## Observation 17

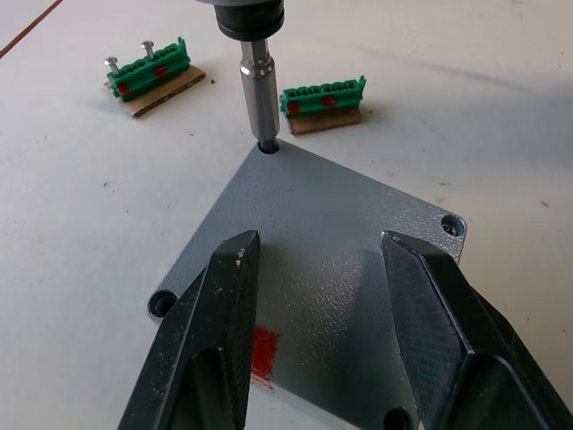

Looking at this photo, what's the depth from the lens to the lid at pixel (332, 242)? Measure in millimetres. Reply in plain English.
I'd say 107 millimeters.

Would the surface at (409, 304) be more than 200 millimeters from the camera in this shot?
No

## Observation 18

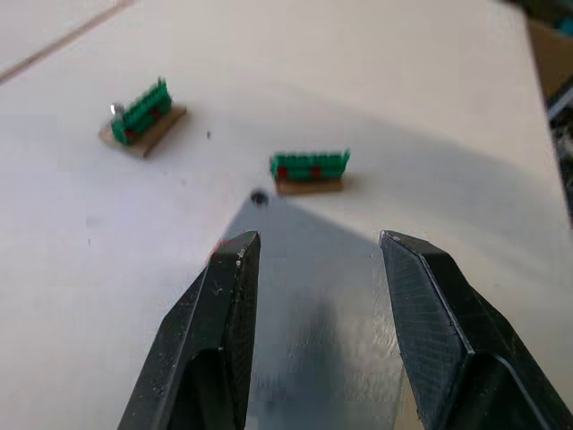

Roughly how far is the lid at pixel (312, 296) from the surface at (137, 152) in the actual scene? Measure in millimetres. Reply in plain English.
My estimate is 135 millimeters.

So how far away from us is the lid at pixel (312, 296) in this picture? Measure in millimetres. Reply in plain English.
I'd estimate 136 millimeters.

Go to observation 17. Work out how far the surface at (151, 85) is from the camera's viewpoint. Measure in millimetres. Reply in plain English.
It's 201 millimeters away.

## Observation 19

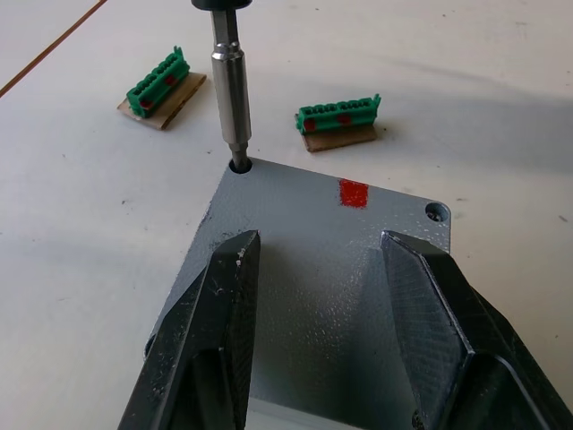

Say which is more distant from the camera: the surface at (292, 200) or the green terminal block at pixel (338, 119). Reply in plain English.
The green terminal block at pixel (338, 119), it's more distant.

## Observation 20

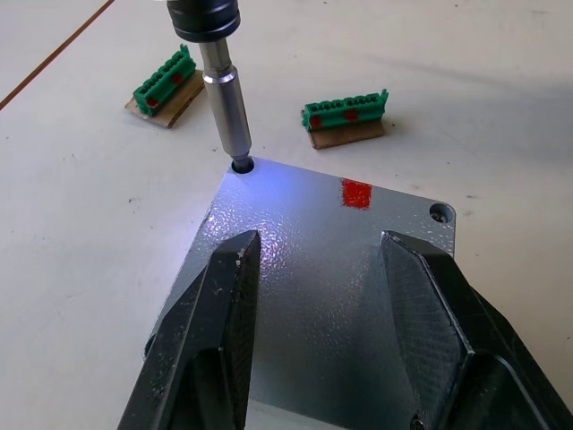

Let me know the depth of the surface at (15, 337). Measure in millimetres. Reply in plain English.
About 139 millimeters from the camera.

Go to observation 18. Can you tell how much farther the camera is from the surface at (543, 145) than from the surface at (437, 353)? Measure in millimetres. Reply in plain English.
About 254 millimeters further away.

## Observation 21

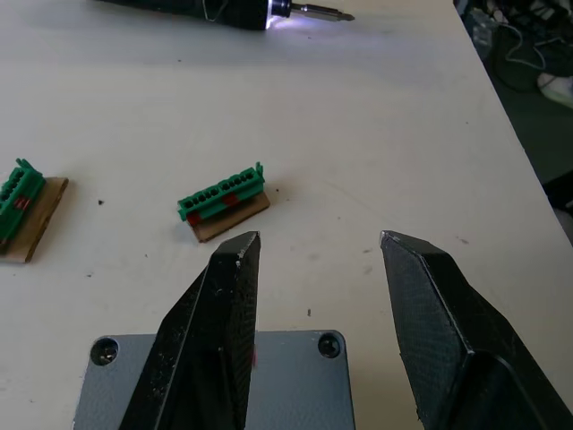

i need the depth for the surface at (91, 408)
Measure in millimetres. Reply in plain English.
I'd say 100 millimeters.

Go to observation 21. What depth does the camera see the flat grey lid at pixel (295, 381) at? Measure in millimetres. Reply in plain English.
Close to 105 millimeters.

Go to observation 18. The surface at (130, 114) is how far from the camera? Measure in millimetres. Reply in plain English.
The depth is 199 millimeters.

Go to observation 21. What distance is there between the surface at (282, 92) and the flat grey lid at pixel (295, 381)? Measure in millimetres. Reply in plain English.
That's roughly 197 millimeters.

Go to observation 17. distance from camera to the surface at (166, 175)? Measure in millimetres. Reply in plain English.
179 millimeters.

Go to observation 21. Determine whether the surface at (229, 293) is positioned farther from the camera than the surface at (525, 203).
No

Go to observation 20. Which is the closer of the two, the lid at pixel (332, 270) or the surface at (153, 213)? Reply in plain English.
Going with the lid at pixel (332, 270).

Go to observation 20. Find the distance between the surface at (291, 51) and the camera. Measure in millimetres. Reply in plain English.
Roughly 241 millimeters from the viewpoint.

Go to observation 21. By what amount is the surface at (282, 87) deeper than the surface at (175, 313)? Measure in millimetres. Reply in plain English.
185 millimeters farther.

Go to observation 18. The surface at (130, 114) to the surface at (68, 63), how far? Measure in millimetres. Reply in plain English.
Estimated: 84 millimeters.

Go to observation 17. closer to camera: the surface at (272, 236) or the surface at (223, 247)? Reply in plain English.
Closer: the surface at (223, 247)

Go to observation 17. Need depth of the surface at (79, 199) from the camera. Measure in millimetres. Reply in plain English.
Around 168 millimeters.

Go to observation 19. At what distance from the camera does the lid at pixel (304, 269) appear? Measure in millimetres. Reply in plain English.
It's 96 millimeters away.

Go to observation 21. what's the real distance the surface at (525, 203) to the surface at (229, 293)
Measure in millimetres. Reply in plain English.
I get 216 millimeters.

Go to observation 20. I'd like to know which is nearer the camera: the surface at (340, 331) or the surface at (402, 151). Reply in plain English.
The nearer one is the surface at (340, 331).

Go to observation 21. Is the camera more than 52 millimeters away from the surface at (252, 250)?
Yes

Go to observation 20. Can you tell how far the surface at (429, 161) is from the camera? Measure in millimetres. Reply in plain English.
It's roughly 197 millimeters from the lens.

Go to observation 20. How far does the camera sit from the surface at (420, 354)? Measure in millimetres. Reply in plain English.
I'd estimate 73 millimeters.

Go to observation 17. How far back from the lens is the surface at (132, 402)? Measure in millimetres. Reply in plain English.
Around 52 millimeters.

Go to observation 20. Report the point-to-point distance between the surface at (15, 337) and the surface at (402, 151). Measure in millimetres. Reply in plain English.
About 202 millimeters.

